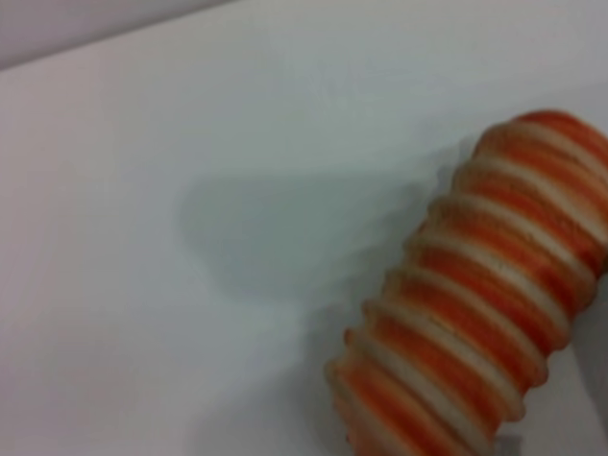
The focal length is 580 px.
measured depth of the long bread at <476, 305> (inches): 6.8
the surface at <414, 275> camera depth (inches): 7.2
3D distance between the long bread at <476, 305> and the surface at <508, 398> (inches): 1.1
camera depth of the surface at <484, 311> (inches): 6.8
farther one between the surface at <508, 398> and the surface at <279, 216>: surface at <279, 216>
